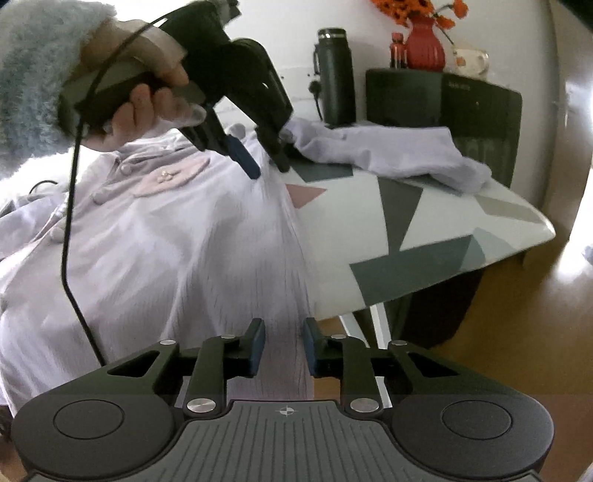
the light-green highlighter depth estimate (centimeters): Not visible
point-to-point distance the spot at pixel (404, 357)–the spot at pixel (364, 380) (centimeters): 1.9
